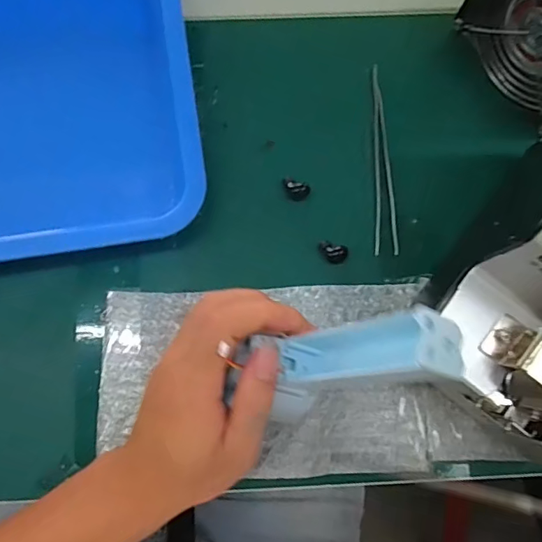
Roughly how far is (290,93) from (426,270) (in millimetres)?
173

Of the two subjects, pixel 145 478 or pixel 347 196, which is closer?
pixel 145 478

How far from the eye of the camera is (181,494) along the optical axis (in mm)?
262

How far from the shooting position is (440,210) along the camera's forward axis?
0.36m

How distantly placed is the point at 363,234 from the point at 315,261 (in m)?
0.04

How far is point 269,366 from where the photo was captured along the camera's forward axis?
0.823 feet

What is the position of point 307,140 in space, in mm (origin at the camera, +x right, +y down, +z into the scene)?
(28, -98, 370)

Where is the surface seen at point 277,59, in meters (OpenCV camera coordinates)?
(0.005, -0.170, 0.396)

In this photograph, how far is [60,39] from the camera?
447 mm

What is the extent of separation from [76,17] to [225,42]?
14.8cm

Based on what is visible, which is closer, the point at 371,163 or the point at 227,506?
the point at 371,163

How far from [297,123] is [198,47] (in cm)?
9.9

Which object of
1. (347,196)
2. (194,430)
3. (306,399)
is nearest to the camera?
(194,430)

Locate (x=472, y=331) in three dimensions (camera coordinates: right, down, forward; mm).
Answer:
(109, 33, 266)

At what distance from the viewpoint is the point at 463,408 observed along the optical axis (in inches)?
13.10

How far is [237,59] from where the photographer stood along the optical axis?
392mm

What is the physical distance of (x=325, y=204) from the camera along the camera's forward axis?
357 mm

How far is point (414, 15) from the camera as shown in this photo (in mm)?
386

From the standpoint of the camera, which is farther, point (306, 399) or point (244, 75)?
point (244, 75)

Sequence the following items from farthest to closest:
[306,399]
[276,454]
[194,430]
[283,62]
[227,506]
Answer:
[227,506] → [283,62] → [276,454] → [306,399] → [194,430]

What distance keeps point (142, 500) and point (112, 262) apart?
16.1 cm

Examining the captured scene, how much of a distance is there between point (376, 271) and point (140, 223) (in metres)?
0.17

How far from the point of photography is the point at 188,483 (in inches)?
10.13
